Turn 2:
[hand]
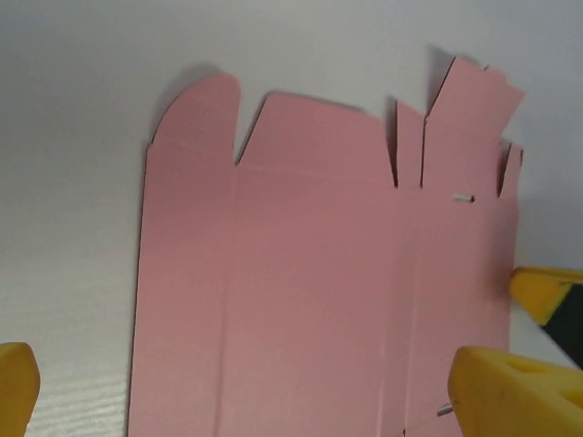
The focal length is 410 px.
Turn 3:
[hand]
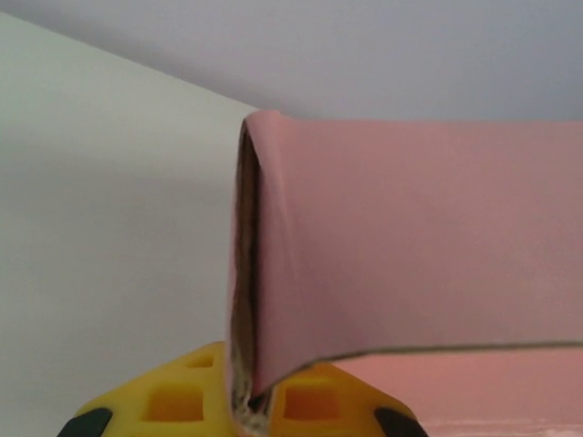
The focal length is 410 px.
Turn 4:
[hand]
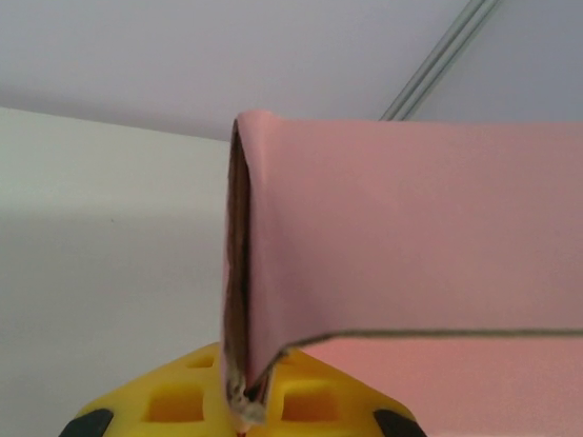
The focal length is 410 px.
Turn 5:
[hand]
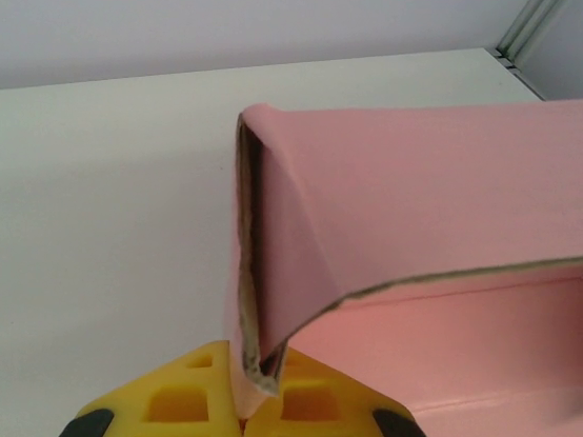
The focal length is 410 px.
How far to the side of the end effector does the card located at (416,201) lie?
2.4cm to the right

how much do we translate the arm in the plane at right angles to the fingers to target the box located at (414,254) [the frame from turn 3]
2.3cm to the right; 4.1cm up

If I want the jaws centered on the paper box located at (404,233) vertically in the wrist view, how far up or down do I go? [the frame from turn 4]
4.3cm up

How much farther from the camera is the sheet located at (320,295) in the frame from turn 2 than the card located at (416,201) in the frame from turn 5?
15.9cm

